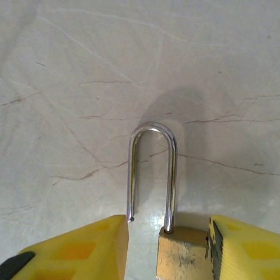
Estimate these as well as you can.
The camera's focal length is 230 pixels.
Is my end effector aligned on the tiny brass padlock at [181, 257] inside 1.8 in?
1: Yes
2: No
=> 1
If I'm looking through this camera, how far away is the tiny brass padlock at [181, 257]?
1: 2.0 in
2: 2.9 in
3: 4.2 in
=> 3
